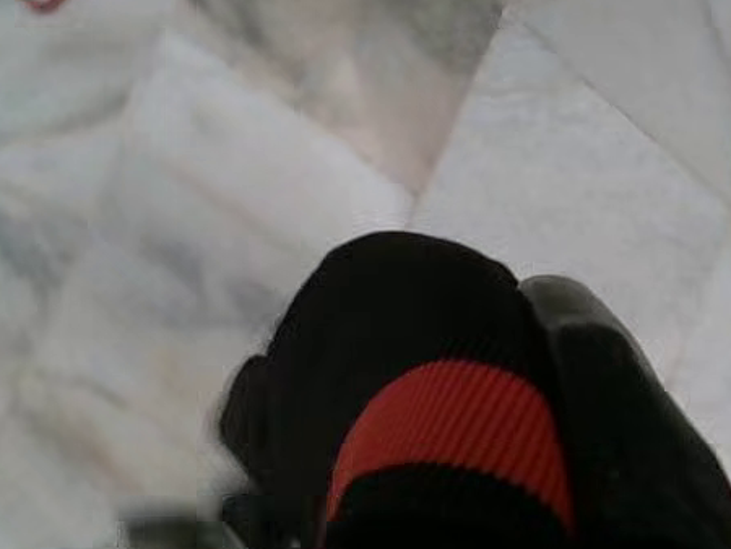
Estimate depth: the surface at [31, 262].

Somewhere near 66.8 cm.

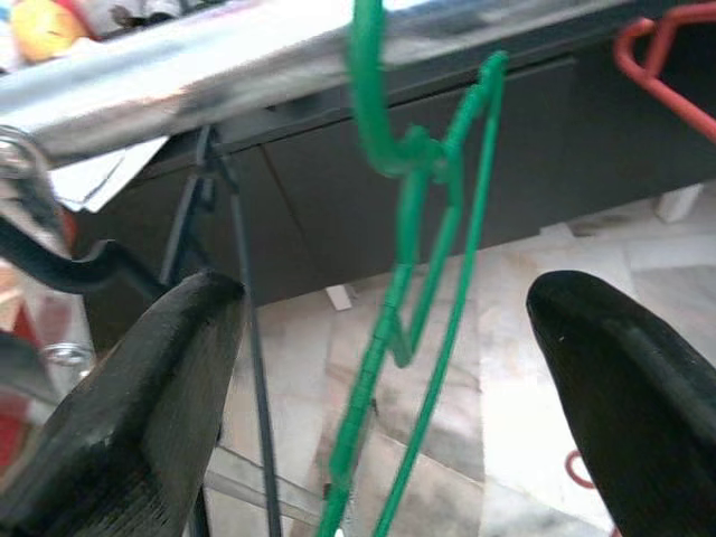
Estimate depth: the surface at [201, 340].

Somewhere near 7.4 cm.

